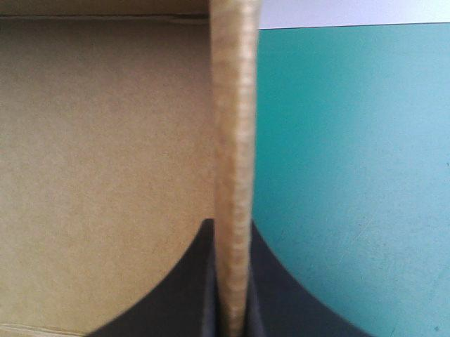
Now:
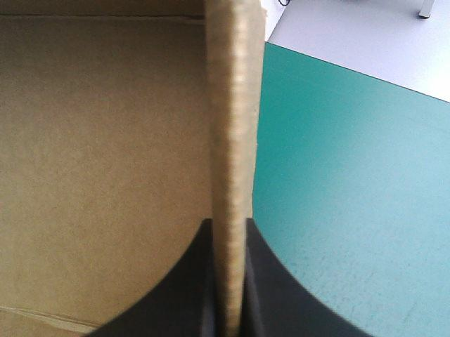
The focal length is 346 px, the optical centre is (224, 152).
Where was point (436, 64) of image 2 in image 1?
out of view
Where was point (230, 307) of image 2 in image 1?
moved
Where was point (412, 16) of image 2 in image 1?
out of view
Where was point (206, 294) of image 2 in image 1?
on the gripper
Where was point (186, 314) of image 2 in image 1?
on the gripper
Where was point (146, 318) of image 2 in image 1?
on the gripper
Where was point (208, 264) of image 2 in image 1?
on the gripper
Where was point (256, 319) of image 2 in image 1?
on the gripper
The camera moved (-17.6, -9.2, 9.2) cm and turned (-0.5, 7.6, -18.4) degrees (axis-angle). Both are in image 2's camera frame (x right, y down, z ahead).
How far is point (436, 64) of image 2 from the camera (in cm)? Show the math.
In image 1: out of view, so can't triangulate
Estimated depth ≈ 116.4 cm
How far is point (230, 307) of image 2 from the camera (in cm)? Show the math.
In image 1: it moved, so can't triangulate
Estimated depth ≈ 8.7 cm
